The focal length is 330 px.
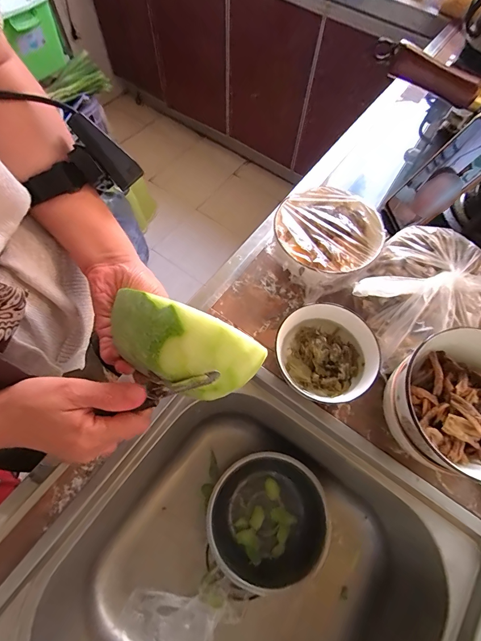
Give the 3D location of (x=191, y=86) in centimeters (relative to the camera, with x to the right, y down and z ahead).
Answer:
(-22.6, -108.1, 151.6)

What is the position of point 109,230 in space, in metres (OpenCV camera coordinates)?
(-0.130, -0.089, 0.324)

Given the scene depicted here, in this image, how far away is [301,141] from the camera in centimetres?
143.5

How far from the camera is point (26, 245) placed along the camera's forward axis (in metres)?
0.307

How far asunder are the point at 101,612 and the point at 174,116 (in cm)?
201.0

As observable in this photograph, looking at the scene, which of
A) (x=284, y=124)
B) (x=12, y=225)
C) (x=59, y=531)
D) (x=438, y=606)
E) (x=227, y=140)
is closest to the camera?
(x=12, y=225)

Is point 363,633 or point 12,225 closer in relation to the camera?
point 12,225

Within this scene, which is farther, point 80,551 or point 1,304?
point 80,551

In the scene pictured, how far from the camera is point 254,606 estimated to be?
499 mm

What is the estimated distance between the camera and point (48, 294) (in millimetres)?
311

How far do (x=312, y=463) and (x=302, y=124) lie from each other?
1.379m

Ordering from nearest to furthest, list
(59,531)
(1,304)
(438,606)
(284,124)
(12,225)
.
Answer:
(1,304) → (12,225) → (59,531) → (438,606) → (284,124)

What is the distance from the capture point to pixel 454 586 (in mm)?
363

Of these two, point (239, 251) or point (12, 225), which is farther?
point (239, 251)

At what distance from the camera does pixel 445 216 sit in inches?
21.43

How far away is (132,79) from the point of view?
1.728 m

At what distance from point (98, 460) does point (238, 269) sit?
1.050ft

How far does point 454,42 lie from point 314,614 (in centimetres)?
122.9

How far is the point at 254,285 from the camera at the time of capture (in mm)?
496

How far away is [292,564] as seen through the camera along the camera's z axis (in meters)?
0.491

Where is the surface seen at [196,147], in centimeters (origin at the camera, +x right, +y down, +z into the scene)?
(-23.9, -93.2, 176.2)

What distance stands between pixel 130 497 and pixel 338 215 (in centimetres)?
53.5

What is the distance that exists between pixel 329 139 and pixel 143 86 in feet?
3.534
